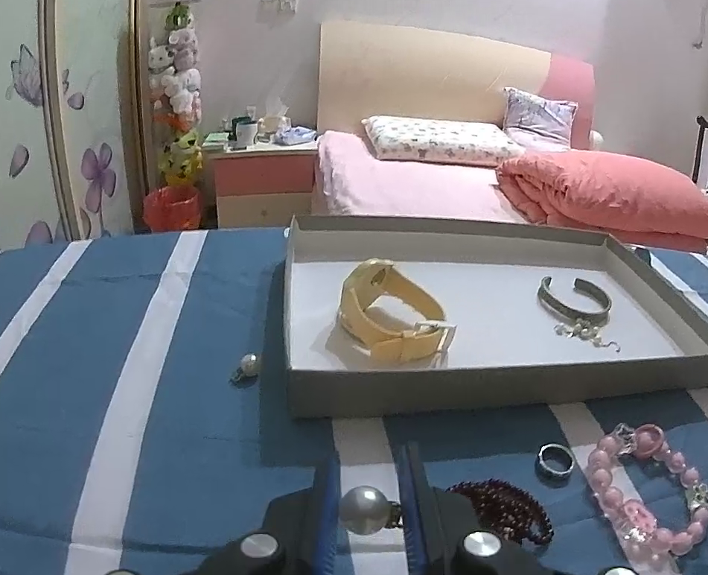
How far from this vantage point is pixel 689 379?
261mm

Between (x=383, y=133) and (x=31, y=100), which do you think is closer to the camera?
(x=31, y=100)

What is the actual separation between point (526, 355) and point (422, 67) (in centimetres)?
207.5

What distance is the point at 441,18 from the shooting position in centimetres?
196.6

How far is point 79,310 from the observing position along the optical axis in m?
0.317

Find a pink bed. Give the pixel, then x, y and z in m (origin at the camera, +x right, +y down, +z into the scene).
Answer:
(434, 190), at (0.272, -0.338, 1.536)

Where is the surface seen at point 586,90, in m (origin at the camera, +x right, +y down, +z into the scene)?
(1.246, -1.124, 2.120)

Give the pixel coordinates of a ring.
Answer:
(555, 460)

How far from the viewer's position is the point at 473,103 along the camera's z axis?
212.4 centimetres

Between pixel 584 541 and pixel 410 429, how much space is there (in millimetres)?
109

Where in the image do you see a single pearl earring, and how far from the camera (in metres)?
(363, 509), 0.103 metres

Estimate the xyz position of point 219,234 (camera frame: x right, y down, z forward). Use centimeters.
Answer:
(-13.2, -5.4, 43.7)

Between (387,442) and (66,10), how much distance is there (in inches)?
65.68

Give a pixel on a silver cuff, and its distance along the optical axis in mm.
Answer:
(572, 301), 366 mm

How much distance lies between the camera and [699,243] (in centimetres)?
121.7

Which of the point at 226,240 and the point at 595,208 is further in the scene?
the point at 595,208

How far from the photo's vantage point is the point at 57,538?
15.6 centimetres

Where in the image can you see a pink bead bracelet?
(647,494)

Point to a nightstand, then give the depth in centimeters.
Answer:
(264, 180), 193.0 centimeters

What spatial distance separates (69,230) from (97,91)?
587 mm

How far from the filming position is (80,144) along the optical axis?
1.375m

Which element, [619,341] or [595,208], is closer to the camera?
[619,341]

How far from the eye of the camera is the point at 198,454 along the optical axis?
211 millimetres
